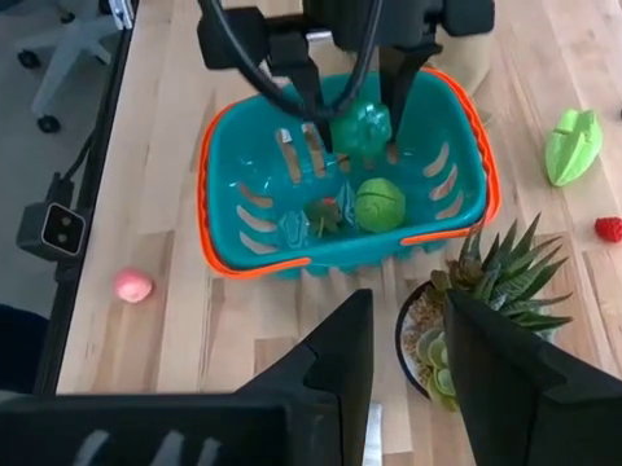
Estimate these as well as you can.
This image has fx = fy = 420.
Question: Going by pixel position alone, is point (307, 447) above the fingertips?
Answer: No.

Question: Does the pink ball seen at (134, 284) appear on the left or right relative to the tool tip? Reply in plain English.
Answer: Going by the photo, left.

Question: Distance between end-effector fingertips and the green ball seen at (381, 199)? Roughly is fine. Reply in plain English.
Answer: roughly 11 inches

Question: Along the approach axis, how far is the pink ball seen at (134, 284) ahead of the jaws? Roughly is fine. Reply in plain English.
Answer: About 10 inches along the axis.

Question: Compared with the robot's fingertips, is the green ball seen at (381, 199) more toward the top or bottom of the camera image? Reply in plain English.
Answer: The green ball seen at (381, 199) is nearer the top of the camera image than the robot's fingertips.

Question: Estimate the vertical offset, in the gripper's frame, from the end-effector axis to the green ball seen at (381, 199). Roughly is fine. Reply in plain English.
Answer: It's 2 inches down.

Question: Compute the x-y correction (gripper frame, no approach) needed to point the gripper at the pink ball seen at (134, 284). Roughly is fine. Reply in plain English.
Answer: Go 9 inches left and 5 inches down.

